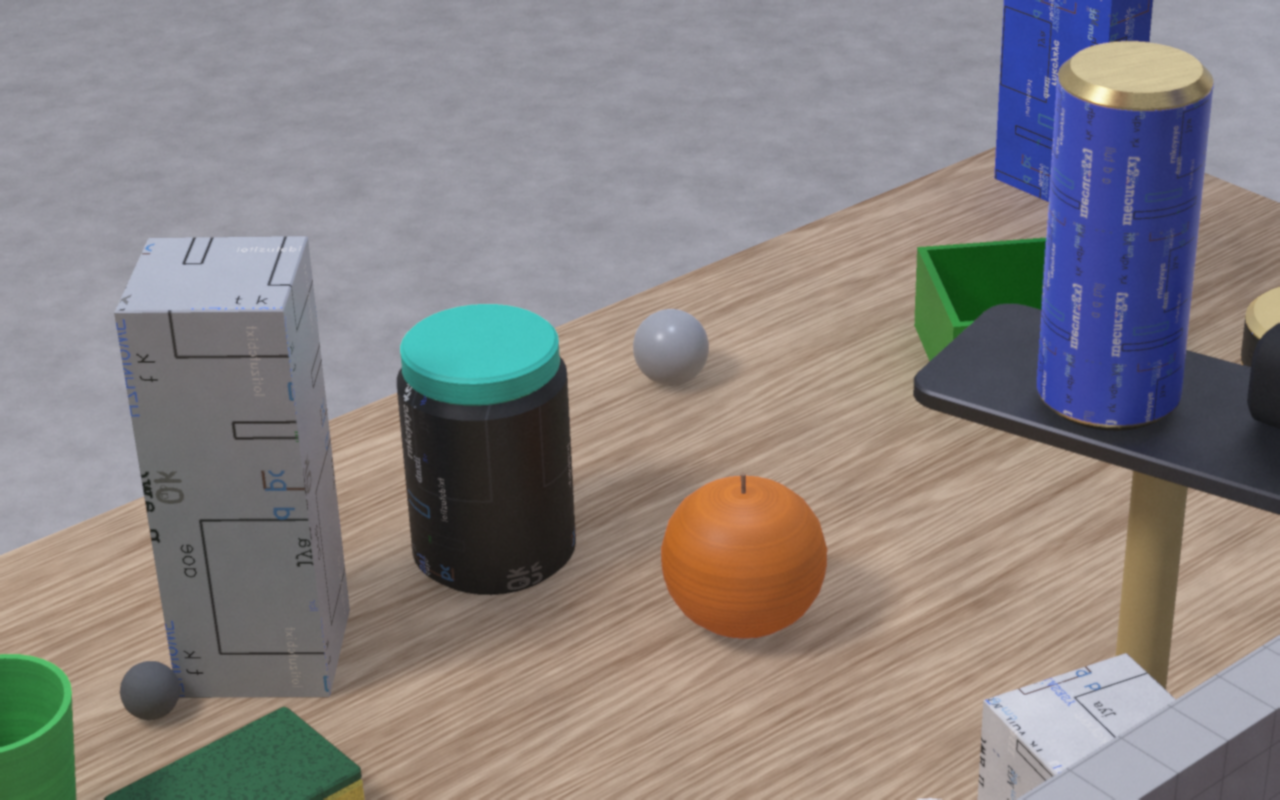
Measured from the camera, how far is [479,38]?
12.090ft

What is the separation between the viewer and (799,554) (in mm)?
1088

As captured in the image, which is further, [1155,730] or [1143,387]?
[1143,387]

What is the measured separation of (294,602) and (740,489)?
8.34 inches

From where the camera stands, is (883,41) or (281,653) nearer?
(281,653)

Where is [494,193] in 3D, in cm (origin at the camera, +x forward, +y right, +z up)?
(320.8, -19.8, 28.0)

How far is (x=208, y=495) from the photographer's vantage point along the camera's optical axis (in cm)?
103.7

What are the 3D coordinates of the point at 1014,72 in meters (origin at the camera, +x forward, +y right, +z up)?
(1.495, 0.237, 0.207)

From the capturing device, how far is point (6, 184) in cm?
327.7

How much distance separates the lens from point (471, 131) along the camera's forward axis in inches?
133.27

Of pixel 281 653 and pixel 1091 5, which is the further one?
pixel 1091 5

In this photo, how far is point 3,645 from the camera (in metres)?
1.135

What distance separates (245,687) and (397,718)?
0.242 ft

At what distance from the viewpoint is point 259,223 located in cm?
315.0

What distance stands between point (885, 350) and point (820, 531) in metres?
0.270

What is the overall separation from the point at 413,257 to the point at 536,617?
1.947 meters

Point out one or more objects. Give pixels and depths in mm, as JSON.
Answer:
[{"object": "can", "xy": [1122, 232], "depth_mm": 820}, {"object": "ball", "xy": [670, 347], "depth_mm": 1301}]

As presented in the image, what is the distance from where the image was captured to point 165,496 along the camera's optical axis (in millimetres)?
1038
